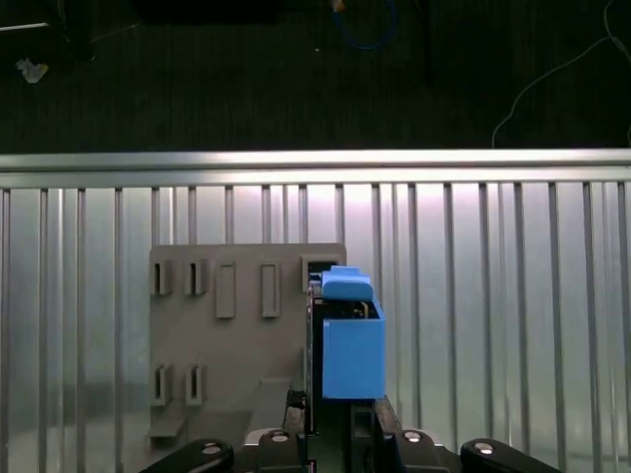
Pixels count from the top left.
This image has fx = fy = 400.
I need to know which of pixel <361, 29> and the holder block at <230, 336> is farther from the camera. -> Pixel <361, 29>
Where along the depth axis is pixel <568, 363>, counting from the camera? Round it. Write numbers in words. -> Forty-three centimetres
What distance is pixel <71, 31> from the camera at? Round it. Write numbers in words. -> One hundred eighteen centimetres
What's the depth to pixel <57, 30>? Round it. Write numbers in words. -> One hundred sixteen centimetres
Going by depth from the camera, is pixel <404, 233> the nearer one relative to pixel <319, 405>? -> No
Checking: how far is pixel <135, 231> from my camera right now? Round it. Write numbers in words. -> Forty-two centimetres
